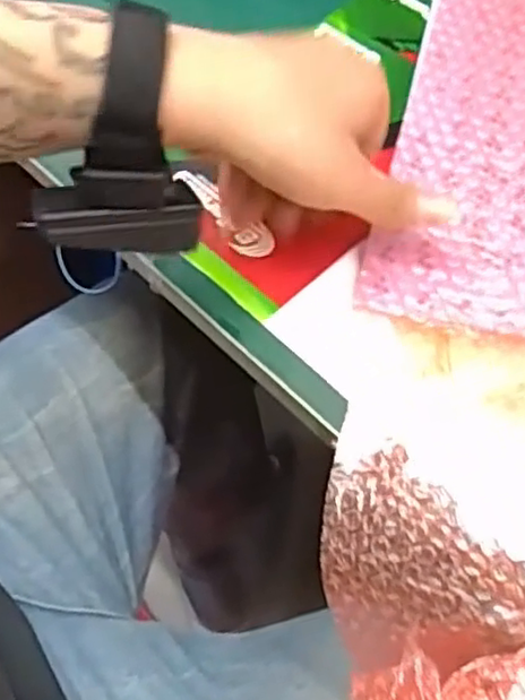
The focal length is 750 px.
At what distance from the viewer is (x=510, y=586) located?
0.970ft

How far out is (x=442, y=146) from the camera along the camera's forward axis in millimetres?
421

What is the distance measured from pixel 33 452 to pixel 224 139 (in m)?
0.29

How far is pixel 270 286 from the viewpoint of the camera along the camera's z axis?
1.294 ft

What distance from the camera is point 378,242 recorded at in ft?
1.29

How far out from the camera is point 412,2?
49.9cm

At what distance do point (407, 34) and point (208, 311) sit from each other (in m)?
0.24

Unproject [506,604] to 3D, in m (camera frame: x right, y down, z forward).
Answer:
(0.098, 0.102, 0.295)

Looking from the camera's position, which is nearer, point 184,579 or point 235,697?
point 235,697

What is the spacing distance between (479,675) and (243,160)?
0.23m

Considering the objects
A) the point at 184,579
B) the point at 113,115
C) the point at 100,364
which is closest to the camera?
the point at 113,115

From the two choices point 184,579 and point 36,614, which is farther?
point 184,579

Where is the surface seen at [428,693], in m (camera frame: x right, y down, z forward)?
(0.065, 0.135, 0.286)

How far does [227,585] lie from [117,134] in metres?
0.72

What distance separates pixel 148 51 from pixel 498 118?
0.22 m

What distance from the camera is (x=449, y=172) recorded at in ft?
1.35

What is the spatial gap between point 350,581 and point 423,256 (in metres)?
0.17

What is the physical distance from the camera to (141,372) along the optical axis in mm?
590

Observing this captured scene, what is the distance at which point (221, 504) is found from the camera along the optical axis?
76.7 cm

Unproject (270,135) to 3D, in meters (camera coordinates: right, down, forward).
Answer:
(0.003, -0.088, 0.315)

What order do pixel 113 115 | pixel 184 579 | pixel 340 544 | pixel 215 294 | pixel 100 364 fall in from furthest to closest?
pixel 184 579 → pixel 100 364 → pixel 215 294 → pixel 340 544 → pixel 113 115

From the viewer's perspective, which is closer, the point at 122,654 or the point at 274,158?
the point at 274,158

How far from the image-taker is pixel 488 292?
368 mm
